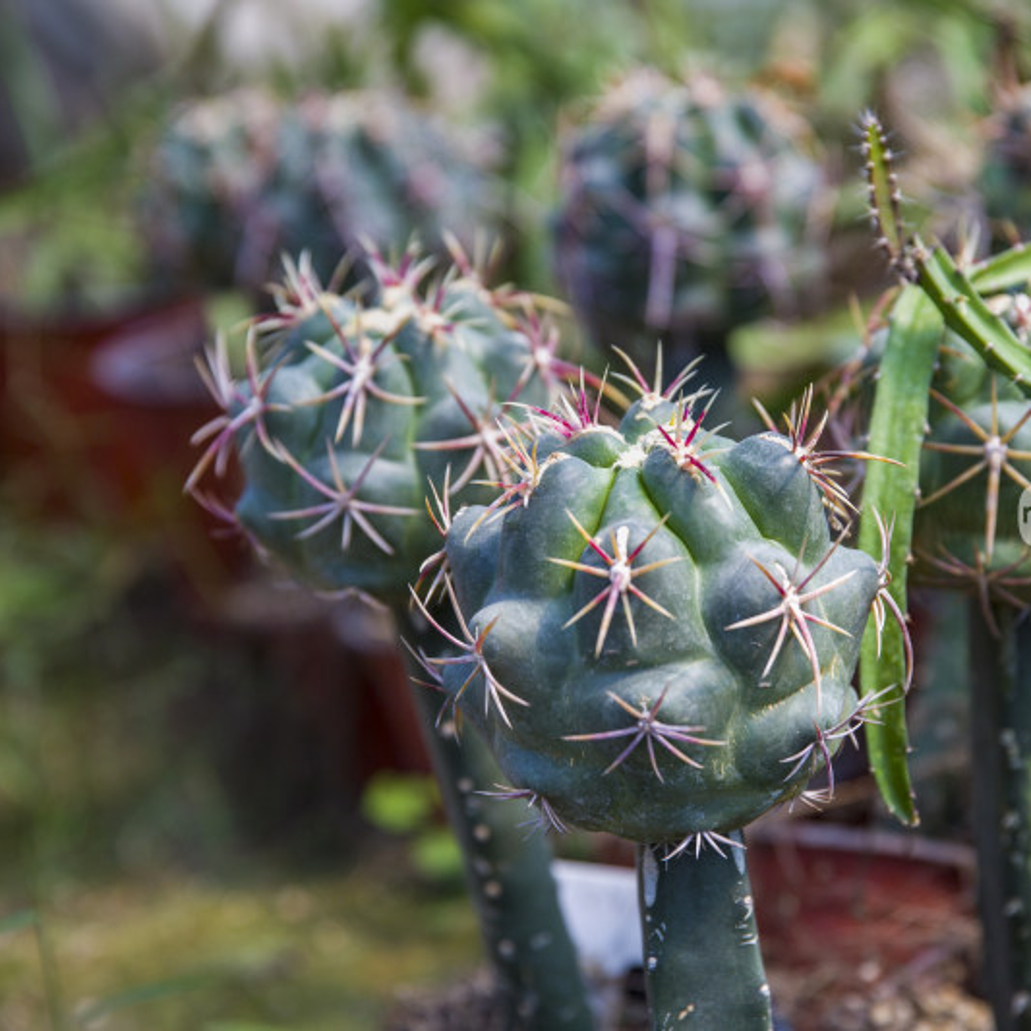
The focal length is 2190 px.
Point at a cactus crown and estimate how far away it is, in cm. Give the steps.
Position in the image: (656, 623)
Endpoints: (579, 411), (726, 828)
Size in pixels = √((726 − 579)² + (828 − 411)²) = 442 px
True size ≈ 7.0 cm
Depth = focal length × true size ÷ size in pixels = 2190 × 7.0 ÷ 442 = 34.7 cm
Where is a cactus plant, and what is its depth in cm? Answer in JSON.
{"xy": [1026, 621], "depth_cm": 42.4}
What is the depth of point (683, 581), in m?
0.34
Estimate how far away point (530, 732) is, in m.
0.35
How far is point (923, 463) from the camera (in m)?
0.40
